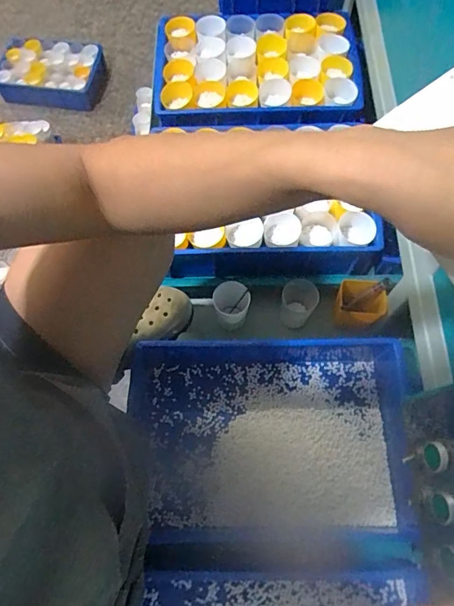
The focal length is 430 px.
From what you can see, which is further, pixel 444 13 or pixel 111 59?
pixel 111 59

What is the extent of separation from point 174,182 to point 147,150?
31 mm

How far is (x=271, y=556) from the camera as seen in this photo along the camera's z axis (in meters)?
0.617

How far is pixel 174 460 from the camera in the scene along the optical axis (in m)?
0.680

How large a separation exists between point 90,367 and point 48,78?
1.553m

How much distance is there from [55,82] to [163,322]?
1.380 m

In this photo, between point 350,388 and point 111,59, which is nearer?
point 350,388

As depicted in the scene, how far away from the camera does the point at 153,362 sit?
28.38 inches

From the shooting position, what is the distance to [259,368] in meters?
0.726

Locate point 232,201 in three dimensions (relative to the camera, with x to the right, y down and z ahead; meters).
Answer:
(0.003, -0.065, 0.276)

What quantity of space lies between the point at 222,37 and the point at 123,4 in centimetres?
130.4

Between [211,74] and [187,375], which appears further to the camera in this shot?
[211,74]

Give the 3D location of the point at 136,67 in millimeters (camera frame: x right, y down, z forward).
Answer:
(-371, -970, 1774)

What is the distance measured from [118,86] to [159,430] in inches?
58.28

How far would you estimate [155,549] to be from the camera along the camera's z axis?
619 mm

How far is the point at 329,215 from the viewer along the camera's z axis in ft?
2.363

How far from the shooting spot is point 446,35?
0.720 metres

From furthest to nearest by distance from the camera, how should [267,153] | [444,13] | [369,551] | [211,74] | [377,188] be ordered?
[211,74]
[444,13]
[369,551]
[267,153]
[377,188]

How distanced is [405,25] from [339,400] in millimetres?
669

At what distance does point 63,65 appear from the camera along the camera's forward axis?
64.95 inches

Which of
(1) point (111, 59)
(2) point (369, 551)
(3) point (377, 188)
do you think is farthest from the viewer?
(1) point (111, 59)

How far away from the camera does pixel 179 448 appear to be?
2.254 ft

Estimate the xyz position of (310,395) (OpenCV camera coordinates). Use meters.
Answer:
(0.138, 0.153, 0.709)
